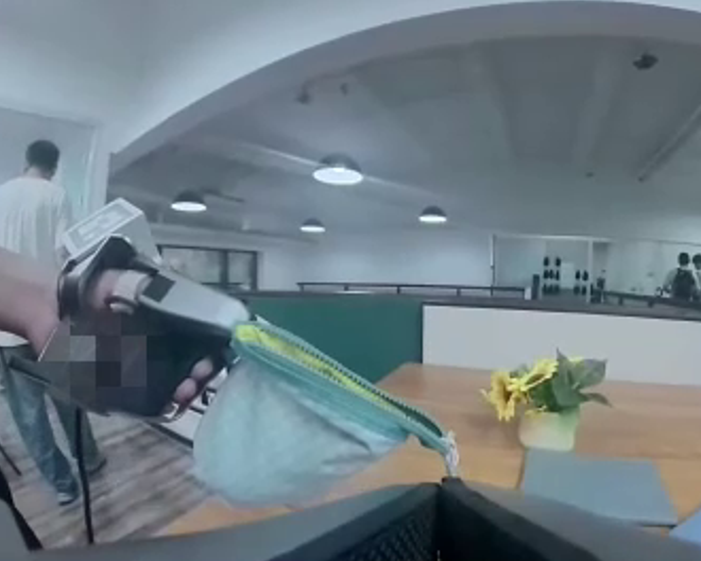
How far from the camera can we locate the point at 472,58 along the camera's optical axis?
2.604 metres

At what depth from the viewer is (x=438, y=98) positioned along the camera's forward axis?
10.695 feet

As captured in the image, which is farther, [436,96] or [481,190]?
[481,190]

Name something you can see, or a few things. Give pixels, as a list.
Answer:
- pouch (281, 415)

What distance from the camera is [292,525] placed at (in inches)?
2.69

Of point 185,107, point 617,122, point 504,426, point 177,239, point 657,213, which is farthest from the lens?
point 177,239

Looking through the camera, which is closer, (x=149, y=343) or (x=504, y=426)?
(x=149, y=343)

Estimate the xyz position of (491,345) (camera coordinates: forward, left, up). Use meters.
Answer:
(0.907, -0.431, -0.198)

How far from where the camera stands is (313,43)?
1462 mm

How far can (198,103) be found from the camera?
197.8 centimetres

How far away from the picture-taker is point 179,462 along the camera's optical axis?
1.757 metres

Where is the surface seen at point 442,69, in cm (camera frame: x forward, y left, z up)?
(281.9, -78.5, 209.8)

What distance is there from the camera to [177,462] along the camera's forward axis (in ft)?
5.778

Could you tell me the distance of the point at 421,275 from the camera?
5.347 meters

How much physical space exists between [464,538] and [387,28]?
1708 mm

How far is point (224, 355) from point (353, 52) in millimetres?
1707

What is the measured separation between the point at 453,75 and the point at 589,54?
4.312 feet

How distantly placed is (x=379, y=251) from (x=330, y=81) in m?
2.937
